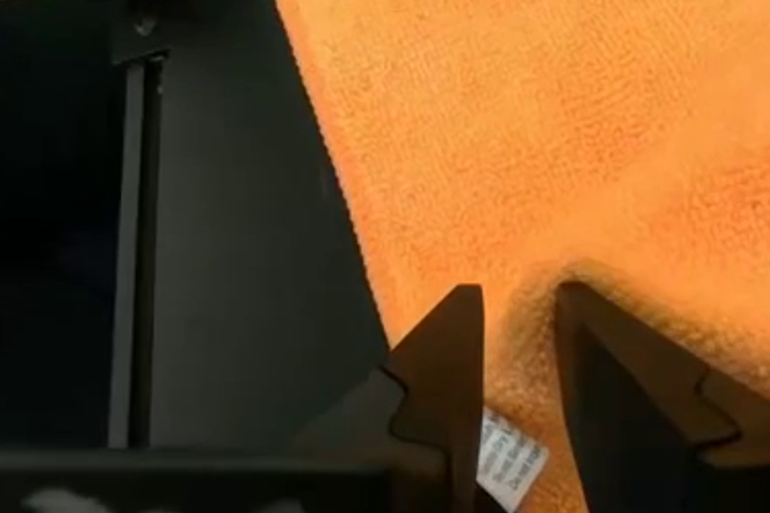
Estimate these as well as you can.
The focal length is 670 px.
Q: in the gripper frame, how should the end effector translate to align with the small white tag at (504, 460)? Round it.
left by 0 cm / down by 2 cm
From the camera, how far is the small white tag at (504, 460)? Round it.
11 cm
